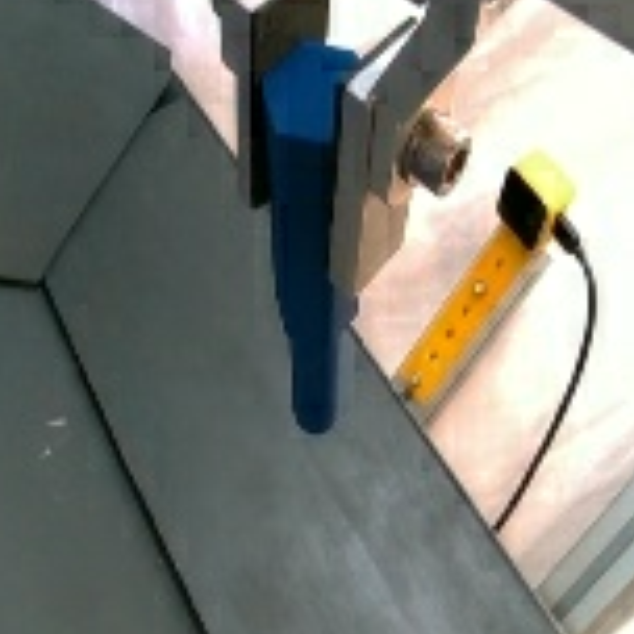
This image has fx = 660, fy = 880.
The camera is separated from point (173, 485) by 0.482 metres.
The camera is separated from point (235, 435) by 0.501 metres.
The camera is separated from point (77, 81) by 0.567 metres.
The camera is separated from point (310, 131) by 0.122 metres.
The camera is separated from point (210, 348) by 0.533 metres.
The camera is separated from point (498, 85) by 0.602 metres.
